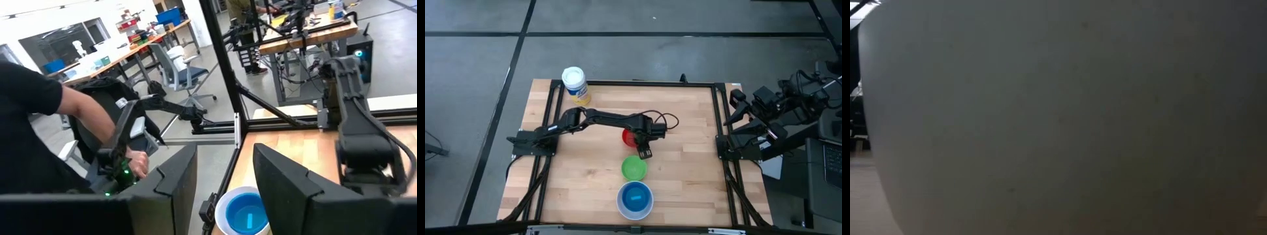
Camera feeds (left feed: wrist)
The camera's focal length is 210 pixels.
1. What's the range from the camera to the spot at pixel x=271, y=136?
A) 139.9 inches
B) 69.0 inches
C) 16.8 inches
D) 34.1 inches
D) 34.1 inches
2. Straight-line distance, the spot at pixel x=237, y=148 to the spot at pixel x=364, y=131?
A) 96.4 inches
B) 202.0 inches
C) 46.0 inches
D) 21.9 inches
D) 21.9 inches
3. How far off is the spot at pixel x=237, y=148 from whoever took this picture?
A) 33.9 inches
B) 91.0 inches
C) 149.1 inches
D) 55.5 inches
A) 33.9 inches
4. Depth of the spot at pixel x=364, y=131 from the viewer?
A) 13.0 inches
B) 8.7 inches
A) 13.0 inches
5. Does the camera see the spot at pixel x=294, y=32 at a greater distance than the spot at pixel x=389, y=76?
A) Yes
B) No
B) No
